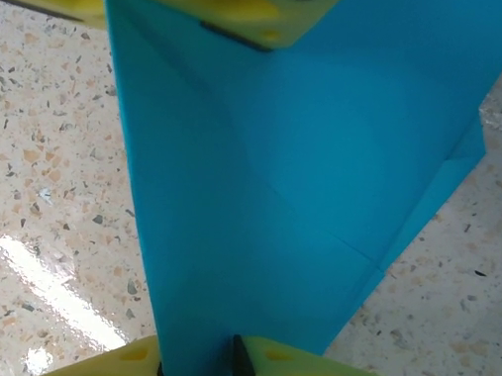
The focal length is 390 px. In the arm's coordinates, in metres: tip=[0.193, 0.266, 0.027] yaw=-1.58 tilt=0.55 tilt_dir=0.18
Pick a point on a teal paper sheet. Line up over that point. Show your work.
Teal paper sheet: at (289, 167)
Going straight down, the gripper lands at: (205, 354)
Gap right in the picture ≈ 0.023 m
Gap up in the picture ≈ 0.046 m
Picture right, in the arm's axes = (cos(yaw), sin(yaw)) = (cos(-1.58), sin(-1.58)) = (-0.009, -1.000)
Picture up, in the arm's axes = (-sin(yaw), cos(yaw)) = (1.000, -0.009)
Move = gap right · picture right + gap up · picture up = 0.023 · (-0.009, -1.000) + 0.046 · (1.000, -0.009) = (0.046, -0.023) m
Target = tip + move = (0.193, 0.266) + (0.046, -0.023) = (0.239, 0.243) m
Length of the move = √(0.046² + (-0.023)²) = 0.051 m
Lined up already (within 0.02 m)? 0.051 ≥ 0.02, so no
